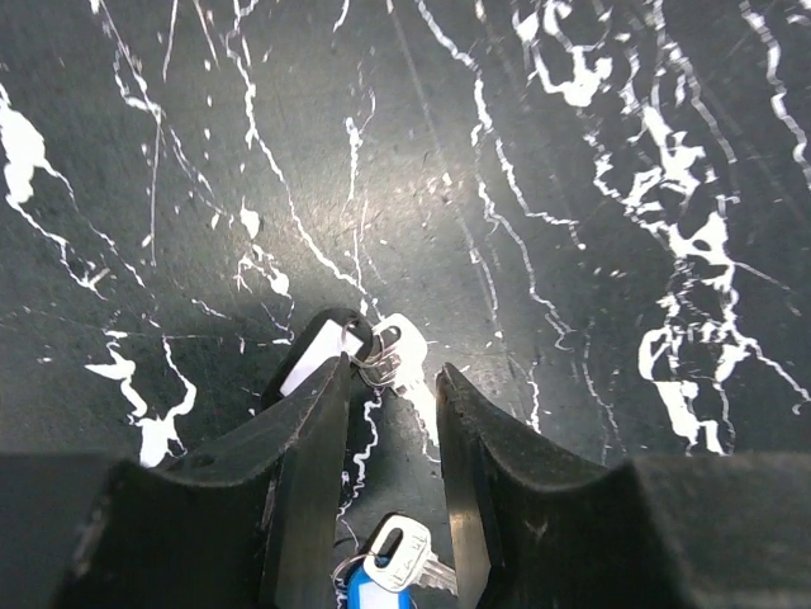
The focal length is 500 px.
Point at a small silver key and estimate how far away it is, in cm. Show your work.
Location: (412, 565)
Endpoints: (410, 585), (412, 519)
Apparent size = sqrt((412 - 410)^2 + (585 - 519)^2) = 66 px
True size: about 2.2 cm
Depth = focal length * true size / apparent size = 500 * 2.2 / 66 = 16.7 cm
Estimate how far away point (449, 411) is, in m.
0.11
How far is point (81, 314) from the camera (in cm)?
15.1
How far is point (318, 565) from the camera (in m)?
0.10
